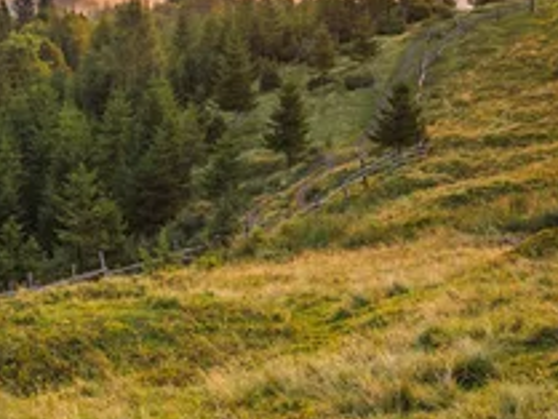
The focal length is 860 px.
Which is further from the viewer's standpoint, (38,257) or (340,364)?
(38,257)

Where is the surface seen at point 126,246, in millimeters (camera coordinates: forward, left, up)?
(52872, 9442, -2263)

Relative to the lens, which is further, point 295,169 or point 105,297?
point 295,169

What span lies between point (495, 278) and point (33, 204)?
59.7 m

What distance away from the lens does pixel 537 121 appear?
47.4 m

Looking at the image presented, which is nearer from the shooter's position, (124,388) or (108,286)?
(124,388)

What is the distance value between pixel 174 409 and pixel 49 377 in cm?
428

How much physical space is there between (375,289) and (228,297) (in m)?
3.44

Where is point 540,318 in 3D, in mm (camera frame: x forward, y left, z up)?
(14582, -4046, -1653)

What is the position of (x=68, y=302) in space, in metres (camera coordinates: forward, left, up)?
(21.73, 5.37, -2.35)

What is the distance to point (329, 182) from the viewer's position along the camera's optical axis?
4513cm

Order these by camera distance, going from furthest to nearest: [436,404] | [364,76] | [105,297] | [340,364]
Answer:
[364,76], [105,297], [340,364], [436,404]

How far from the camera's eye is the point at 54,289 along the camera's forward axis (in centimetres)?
2531

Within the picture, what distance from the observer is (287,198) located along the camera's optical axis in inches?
1809

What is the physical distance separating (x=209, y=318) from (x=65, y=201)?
40.8 m

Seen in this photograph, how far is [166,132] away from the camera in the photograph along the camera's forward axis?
5994cm

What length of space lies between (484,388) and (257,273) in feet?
53.1

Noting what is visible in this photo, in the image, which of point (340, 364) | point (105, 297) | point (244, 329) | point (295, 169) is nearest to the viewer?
point (340, 364)

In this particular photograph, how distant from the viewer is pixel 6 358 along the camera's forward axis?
54.2 ft

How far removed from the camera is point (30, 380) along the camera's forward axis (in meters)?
15.7

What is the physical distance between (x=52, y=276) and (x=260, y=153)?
18.2 m

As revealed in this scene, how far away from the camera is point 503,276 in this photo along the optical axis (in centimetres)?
2013

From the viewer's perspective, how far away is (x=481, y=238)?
29.7 metres
